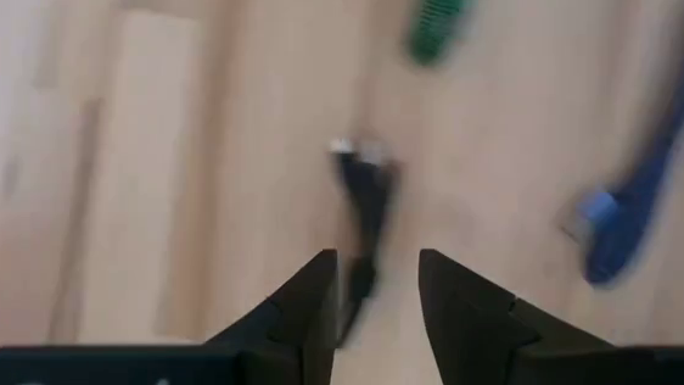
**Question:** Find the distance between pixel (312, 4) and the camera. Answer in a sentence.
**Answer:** From the lens, pixel (312, 4) is about 8.5 inches away.

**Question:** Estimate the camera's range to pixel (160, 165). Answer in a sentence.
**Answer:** The distance from the camera to pixel (160, 165) is 8.6 inches.

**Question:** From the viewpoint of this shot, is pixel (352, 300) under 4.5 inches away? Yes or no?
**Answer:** No

